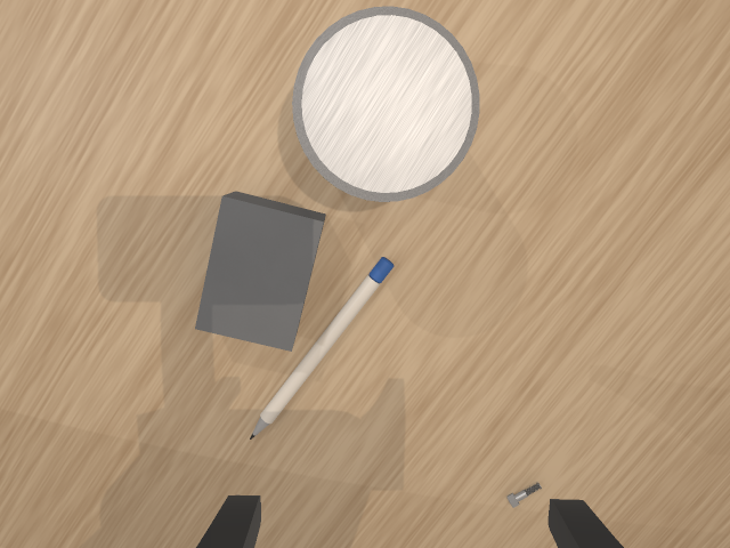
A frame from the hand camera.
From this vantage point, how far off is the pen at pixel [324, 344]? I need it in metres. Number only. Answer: 0.342
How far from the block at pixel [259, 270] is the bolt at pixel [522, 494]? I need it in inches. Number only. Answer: 9.1
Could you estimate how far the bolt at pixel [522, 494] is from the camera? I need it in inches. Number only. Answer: 14.7
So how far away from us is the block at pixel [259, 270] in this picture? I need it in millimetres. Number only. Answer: 302
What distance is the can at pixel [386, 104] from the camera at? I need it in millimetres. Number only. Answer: 215
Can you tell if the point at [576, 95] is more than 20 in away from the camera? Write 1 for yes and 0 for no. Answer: 0
